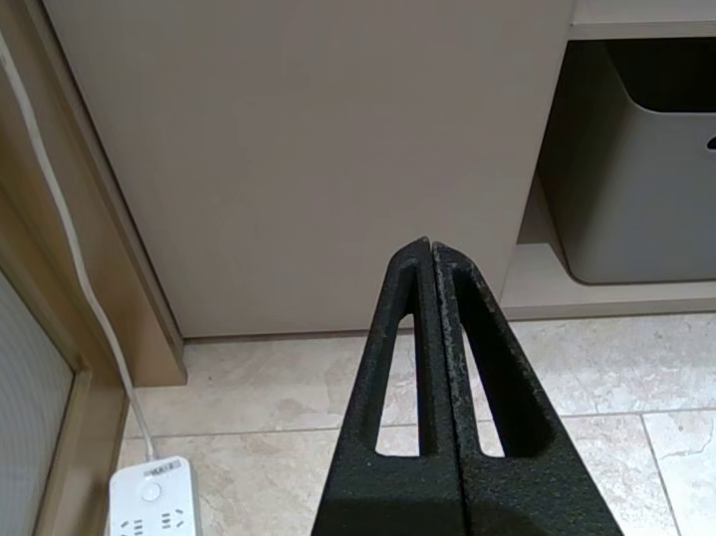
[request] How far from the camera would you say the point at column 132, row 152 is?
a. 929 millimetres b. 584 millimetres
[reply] b
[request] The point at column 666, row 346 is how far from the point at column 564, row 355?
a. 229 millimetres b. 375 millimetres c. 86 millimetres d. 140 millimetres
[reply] d
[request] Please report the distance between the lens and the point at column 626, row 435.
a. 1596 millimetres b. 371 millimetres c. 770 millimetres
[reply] c
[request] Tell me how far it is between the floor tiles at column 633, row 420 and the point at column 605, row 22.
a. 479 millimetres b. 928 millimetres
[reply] a
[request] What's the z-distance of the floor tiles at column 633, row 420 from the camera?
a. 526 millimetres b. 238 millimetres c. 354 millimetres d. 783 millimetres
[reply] d
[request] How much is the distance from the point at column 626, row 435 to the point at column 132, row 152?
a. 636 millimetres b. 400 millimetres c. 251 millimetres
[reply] a
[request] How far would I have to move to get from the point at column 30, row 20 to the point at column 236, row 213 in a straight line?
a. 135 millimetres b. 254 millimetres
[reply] b
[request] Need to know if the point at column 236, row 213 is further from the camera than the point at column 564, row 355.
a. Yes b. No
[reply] b
